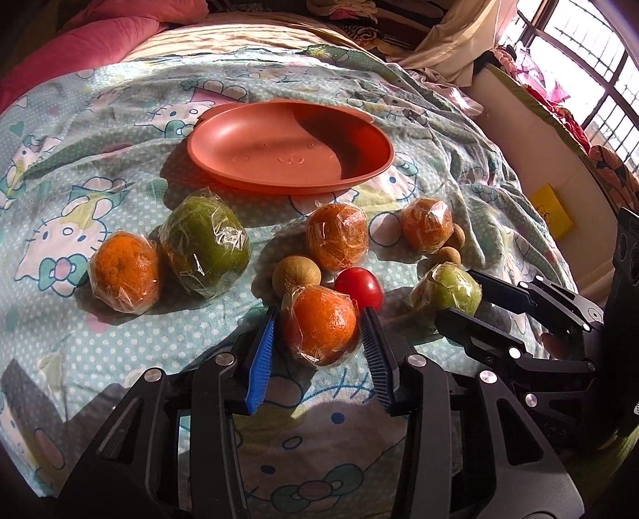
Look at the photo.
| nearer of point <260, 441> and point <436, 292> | point <260, 441> |
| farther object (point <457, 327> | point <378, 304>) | point <378, 304> |
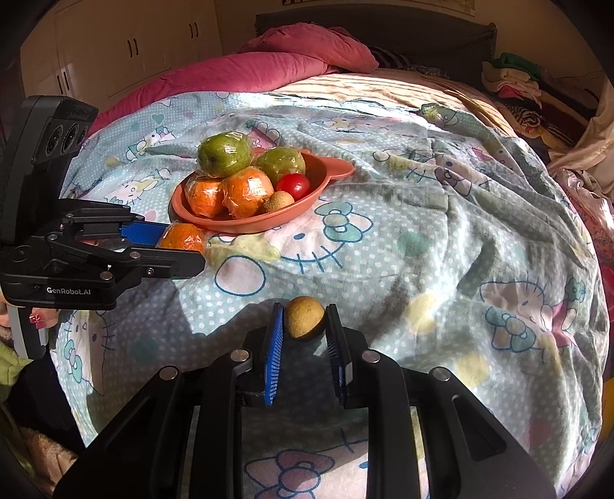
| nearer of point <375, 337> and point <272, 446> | point <272, 446> |
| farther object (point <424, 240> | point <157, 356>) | point <424, 240> |
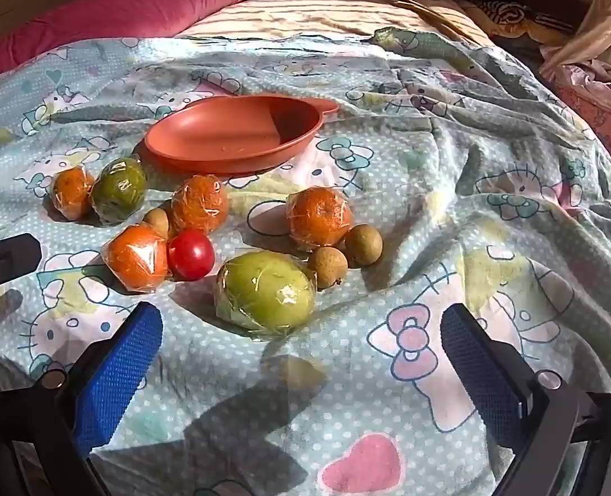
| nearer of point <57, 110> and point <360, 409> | point <360, 409> |
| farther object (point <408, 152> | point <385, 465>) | point <408, 152> |
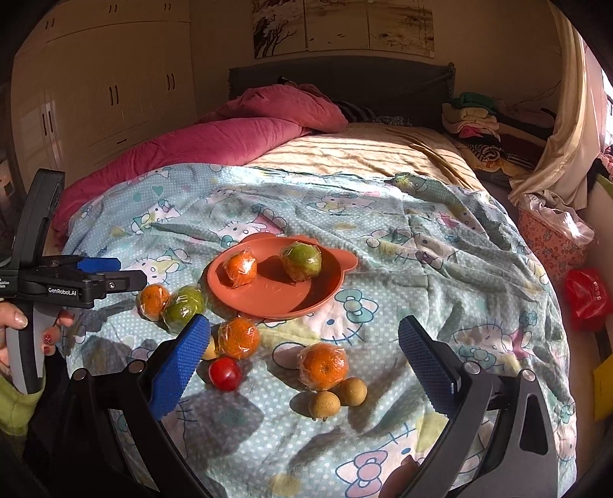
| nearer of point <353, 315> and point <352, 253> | point <353, 315> |
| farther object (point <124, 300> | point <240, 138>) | point <240, 138> |
